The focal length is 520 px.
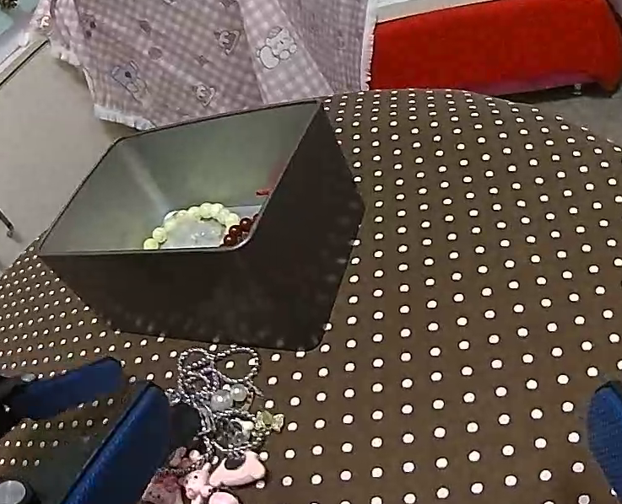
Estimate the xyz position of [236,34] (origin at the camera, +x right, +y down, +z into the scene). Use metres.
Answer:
(-0.152, -0.417, 0.941)

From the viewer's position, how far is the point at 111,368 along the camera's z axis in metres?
0.240

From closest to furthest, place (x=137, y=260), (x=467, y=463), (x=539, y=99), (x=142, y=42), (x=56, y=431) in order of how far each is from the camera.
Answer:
(x=467, y=463), (x=137, y=260), (x=56, y=431), (x=142, y=42), (x=539, y=99)

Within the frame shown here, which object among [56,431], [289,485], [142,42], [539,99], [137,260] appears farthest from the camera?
[539,99]

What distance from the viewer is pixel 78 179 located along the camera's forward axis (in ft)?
3.442

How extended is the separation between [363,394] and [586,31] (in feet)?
4.334

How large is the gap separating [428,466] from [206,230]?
0.190 meters

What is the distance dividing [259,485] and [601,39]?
1.392 meters

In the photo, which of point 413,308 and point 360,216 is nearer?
point 413,308

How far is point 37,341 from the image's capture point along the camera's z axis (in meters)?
0.313

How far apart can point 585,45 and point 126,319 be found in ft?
4.430

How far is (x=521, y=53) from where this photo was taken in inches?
48.54

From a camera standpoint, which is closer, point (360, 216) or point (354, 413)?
point (354, 413)

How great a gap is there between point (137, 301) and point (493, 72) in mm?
1303

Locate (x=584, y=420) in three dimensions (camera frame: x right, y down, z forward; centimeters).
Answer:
(9.4, 6.0, 15.8)

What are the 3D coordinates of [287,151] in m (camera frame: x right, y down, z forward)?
(-0.013, -0.052, 0.268)

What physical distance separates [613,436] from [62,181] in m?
1.101

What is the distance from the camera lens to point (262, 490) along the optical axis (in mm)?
190

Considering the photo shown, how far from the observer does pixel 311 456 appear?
0.632 ft

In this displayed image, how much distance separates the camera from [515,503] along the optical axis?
15.0 centimetres

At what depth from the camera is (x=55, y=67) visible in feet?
3.222

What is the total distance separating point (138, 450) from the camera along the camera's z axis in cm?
9.7

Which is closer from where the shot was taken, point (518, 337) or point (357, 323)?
point (518, 337)
